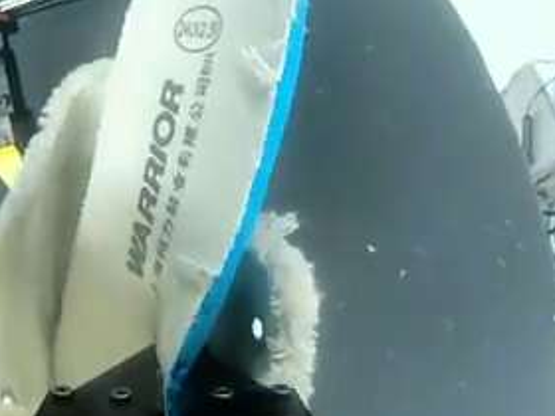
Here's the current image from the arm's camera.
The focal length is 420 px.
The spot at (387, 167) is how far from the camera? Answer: 20.5 cm
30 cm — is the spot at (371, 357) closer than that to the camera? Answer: yes
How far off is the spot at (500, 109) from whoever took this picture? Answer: 22.3 cm
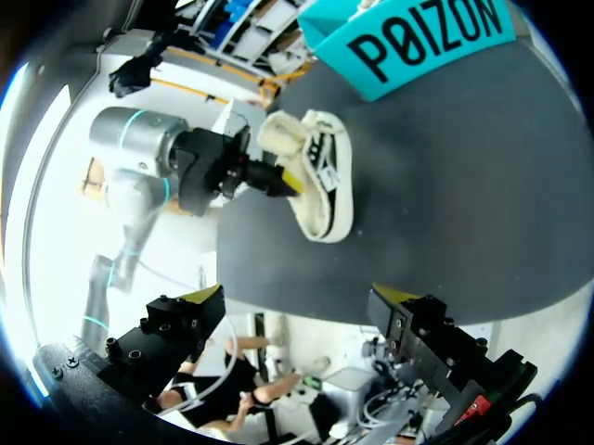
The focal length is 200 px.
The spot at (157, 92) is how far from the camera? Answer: 137.3 cm
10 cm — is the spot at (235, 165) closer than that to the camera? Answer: no
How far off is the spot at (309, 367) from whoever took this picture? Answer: 116.9 cm
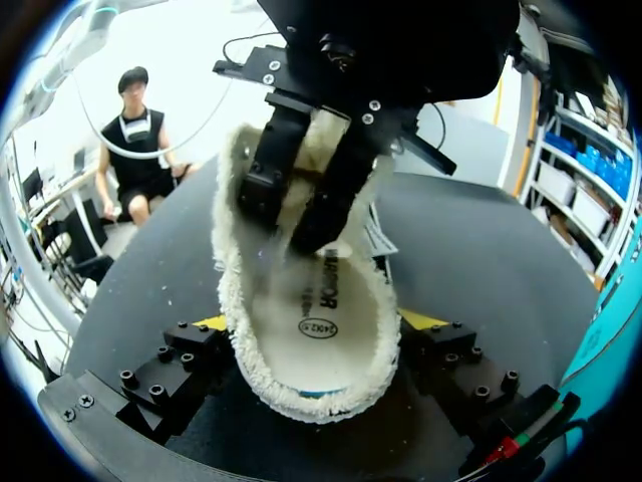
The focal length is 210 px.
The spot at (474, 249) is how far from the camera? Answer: 18.1 cm
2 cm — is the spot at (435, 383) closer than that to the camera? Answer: no
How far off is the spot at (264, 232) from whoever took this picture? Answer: 11.5 cm
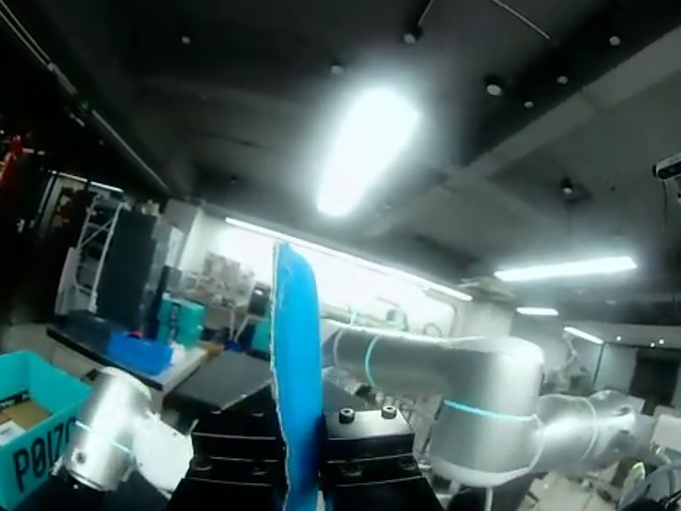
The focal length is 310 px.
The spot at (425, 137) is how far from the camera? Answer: 293.9 cm
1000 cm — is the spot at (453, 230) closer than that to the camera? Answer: yes
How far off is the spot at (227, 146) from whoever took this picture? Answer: 405.5 cm
